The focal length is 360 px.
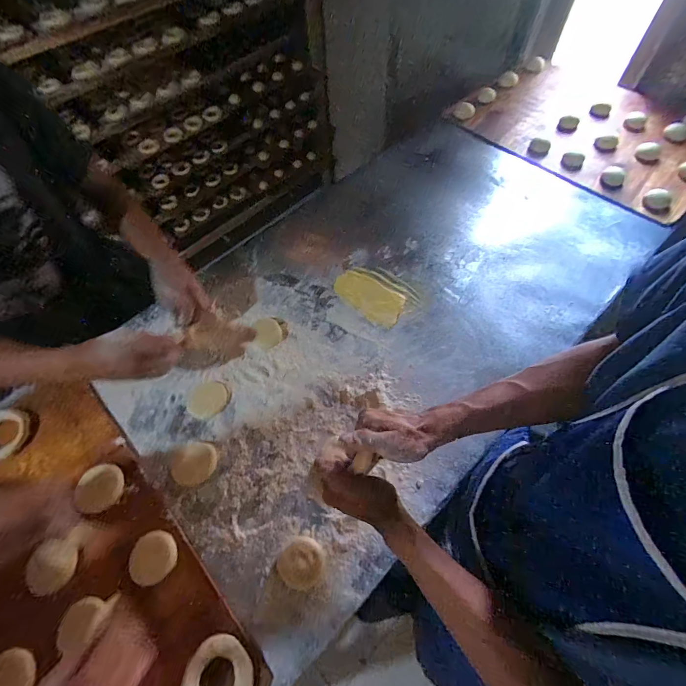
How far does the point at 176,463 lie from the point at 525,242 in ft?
2.532

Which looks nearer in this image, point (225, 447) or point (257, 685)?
point (257, 685)

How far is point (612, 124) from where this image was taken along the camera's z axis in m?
0.936

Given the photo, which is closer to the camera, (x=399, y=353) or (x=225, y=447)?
(x=225, y=447)

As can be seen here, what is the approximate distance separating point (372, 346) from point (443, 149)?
562mm

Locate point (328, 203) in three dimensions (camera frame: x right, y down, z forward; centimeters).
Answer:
(-3.0, -30.0, 76.8)

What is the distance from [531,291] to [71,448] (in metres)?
0.841

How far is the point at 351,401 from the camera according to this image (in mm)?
591

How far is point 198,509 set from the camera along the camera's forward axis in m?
0.525

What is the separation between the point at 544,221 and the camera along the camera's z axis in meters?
0.798

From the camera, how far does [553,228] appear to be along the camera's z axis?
78.1 centimetres

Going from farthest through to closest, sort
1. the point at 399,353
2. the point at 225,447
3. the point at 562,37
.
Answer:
the point at 562,37, the point at 399,353, the point at 225,447

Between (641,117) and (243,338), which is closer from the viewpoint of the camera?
(243,338)

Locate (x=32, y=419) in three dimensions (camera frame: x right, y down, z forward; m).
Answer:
(-0.524, 0.129, 0.603)

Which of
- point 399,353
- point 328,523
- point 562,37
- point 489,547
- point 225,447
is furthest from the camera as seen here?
point 562,37

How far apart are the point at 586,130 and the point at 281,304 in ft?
2.980

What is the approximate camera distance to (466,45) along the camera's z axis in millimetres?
900

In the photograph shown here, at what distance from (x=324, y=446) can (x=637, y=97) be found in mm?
1302

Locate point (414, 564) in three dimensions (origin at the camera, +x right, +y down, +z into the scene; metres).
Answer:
(0.080, 0.245, 0.398)

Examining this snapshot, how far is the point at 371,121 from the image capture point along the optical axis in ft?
2.718

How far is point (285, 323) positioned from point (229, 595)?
1.379ft

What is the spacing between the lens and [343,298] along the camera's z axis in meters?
0.689

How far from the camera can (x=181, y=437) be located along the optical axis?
0.581 m
